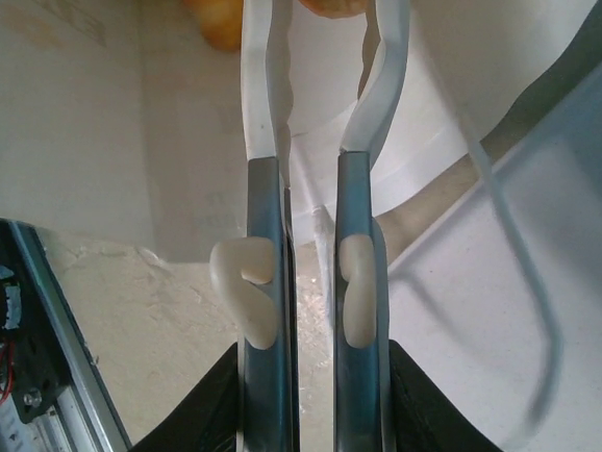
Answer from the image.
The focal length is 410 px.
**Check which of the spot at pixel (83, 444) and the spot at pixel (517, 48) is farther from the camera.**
The spot at pixel (83, 444).

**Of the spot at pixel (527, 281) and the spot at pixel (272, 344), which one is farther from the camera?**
The spot at pixel (527, 281).

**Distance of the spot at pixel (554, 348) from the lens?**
~0.156 m.

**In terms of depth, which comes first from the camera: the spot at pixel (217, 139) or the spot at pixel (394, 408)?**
The spot at pixel (394, 408).

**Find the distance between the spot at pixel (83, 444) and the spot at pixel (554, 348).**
~0.326 m.

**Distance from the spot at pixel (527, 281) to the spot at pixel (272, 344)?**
~0.126 m.

